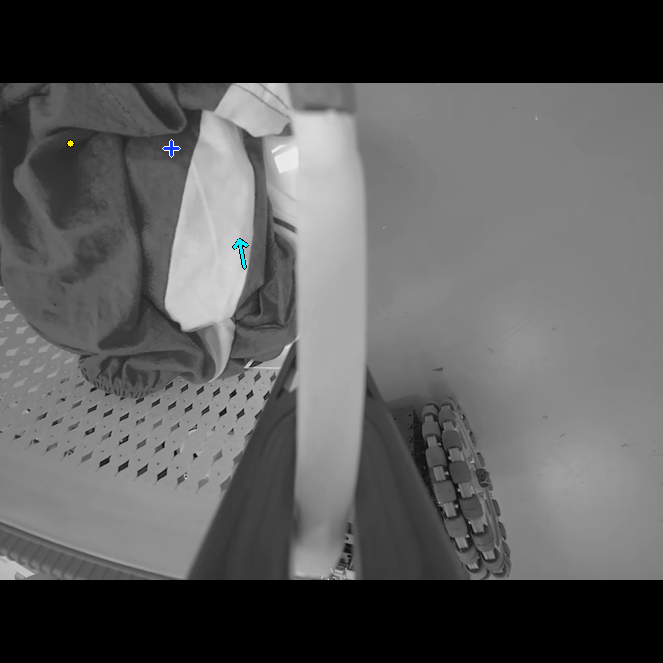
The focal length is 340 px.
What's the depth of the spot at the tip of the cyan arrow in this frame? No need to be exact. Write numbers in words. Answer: nineteen centimetres
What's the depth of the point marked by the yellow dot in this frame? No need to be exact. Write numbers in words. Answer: sixteen centimetres
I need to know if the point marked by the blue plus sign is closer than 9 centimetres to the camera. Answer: no
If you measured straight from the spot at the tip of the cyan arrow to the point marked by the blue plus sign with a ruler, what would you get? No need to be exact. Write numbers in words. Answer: six centimetres
